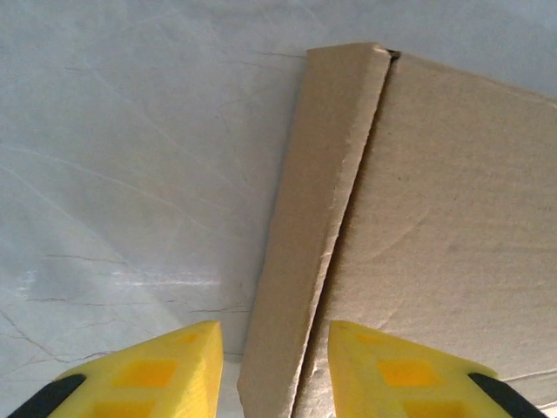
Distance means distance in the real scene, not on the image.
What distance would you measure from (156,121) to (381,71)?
0.217 feet

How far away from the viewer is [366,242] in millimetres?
96

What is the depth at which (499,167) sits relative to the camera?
0.348ft

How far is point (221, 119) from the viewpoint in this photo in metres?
0.111

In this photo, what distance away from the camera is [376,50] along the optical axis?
79 millimetres

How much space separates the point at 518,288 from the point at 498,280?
15 millimetres

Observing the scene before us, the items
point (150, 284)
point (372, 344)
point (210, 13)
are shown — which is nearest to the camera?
point (372, 344)

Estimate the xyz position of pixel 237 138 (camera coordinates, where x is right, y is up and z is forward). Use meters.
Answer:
(-0.012, 0.024, 0.114)

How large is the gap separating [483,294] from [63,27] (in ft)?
0.521

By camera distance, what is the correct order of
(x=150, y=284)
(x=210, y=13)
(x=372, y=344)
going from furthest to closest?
(x=150, y=284), (x=210, y=13), (x=372, y=344)

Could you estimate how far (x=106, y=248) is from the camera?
0.114 m

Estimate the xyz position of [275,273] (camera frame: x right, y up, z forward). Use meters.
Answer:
(0.001, -0.023, 0.123)

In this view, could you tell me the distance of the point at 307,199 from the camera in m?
0.102

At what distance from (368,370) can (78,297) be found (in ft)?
0.326

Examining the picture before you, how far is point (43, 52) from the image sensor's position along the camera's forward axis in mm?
89

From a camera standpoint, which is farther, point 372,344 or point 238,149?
point 238,149

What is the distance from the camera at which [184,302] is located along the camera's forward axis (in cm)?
13.1

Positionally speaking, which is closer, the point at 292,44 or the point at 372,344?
the point at 372,344

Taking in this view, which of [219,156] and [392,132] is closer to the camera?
[392,132]

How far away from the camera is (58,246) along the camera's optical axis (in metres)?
0.109

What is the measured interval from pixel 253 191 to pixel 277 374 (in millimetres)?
64

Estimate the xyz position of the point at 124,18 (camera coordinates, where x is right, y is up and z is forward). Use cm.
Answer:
(-4.1, 5.2, 9.2)

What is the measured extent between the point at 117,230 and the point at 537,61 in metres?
0.181
